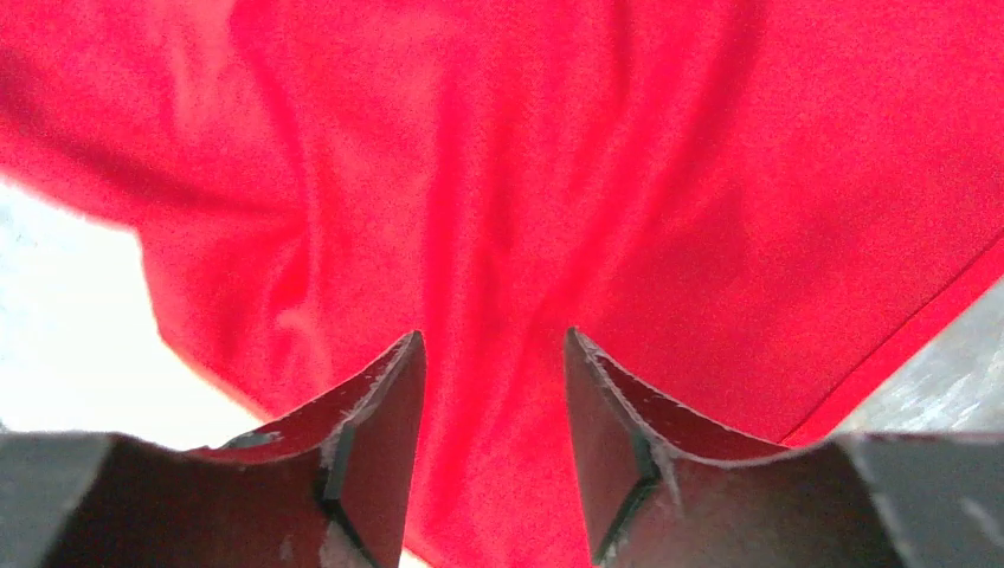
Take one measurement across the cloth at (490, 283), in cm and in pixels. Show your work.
Physical span ≈ 29.4 cm
Endpoints: (148, 283), (991, 283)
Span in the image = 991 − 148 = 843 px
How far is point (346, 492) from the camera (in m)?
0.073
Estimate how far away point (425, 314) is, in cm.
19.5
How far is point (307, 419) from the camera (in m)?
0.085
